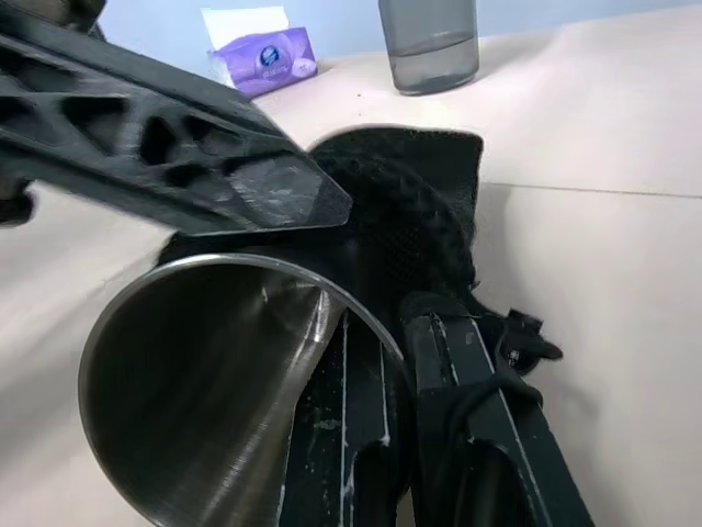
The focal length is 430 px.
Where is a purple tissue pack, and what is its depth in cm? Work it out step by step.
Pixel: (264, 63)
Edges: (229, 73), (310, 46)
Apparent size = √((310 - 229)² + (73 - 46)²) = 85 px
True size ≈ 11.4 cm
Depth = focal length × true size / apparent size = 430 × 11.4 / 85 = 57.7 cm
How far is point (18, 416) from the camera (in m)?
0.176
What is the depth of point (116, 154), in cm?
6.7
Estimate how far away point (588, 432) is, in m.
0.108
